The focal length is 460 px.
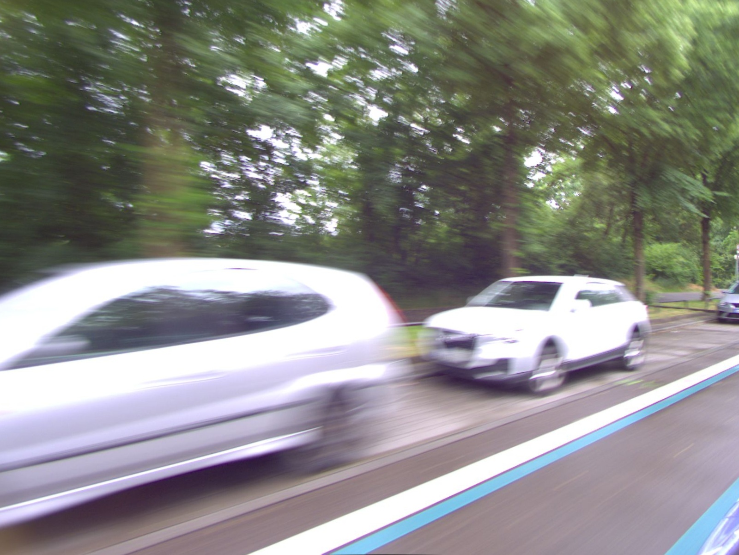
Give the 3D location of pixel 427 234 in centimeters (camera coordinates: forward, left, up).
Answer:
(2401, -311, 217)

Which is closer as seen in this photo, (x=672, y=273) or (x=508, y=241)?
(x=508, y=241)

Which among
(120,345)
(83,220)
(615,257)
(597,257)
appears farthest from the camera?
(615,257)

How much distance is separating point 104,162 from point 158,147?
585 cm

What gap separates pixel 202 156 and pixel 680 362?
27.7 feet

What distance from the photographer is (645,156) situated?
15.6 m

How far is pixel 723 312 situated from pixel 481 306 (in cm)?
1325

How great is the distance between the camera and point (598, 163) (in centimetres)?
1924

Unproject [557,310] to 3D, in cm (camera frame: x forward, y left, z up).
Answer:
(612, -255, -43)

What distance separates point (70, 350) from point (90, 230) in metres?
13.3

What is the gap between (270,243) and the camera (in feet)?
43.5

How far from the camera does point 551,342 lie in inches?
243

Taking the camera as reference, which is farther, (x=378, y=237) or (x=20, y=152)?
(x=378, y=237)

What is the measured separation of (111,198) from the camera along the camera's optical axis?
10767 mm

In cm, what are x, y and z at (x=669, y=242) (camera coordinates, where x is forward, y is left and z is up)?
(3231, -2172, 244)

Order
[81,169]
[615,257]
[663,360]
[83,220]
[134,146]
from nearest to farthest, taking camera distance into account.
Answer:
[134,146] → [663,360] → [81,169] → [83,220] → [615,257]

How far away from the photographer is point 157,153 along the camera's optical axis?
611 cm

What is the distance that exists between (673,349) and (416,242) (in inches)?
495

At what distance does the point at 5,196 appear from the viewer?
527 inches

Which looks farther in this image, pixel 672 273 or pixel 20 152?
pixel 672 273

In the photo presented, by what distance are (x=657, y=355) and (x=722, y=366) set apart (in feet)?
4.05

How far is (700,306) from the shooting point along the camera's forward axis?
18168 mm

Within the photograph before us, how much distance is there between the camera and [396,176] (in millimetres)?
14089
